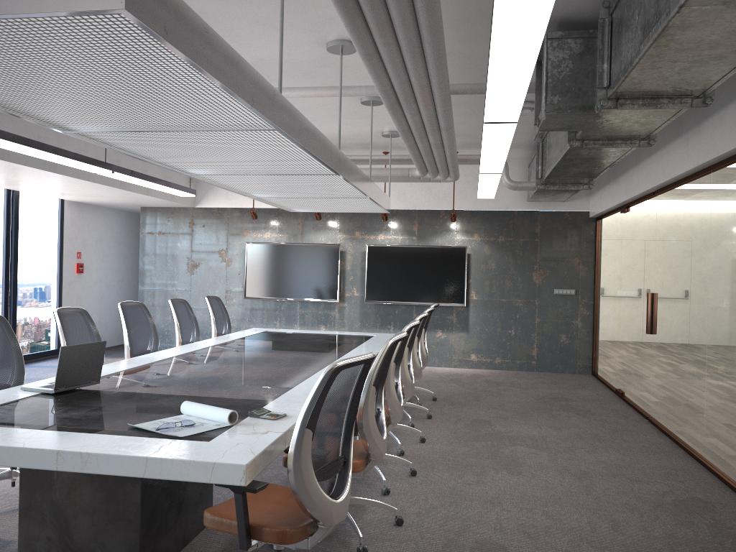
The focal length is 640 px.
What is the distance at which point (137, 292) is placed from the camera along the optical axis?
12737mm

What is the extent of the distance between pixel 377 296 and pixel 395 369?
5.49m

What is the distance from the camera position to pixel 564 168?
22.5ft

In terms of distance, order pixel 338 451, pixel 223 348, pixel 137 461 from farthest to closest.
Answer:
pixel 223 348
pixel 338 451
pixel 137 461

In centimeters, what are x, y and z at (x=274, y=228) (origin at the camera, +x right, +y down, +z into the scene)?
(-156, -80, 1071)

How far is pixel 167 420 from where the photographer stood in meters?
3.14

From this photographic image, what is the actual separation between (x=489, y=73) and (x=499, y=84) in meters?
0.18

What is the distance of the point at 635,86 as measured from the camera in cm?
387

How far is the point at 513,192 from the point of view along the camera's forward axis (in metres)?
10.1

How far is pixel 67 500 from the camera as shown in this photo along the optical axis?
9.84 ft

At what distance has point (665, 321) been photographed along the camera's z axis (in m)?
6.35

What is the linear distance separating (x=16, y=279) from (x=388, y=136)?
5.82 meters

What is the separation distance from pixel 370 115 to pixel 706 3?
507 cm

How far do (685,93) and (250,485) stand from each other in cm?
347

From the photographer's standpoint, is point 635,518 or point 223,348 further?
point 223,348

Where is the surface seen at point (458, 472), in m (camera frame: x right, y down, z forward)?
(0.69, 1.50, 4.85)

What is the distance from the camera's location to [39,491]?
3.02m

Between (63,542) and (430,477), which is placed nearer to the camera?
(63,542)

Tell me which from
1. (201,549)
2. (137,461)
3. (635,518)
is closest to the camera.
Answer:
(137,461)

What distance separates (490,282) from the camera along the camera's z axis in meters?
10.1

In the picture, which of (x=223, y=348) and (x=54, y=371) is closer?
(x=223, y=348)

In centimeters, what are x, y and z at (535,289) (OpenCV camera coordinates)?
(264, 21, 1003)

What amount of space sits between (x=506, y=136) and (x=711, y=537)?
2766 millimetres
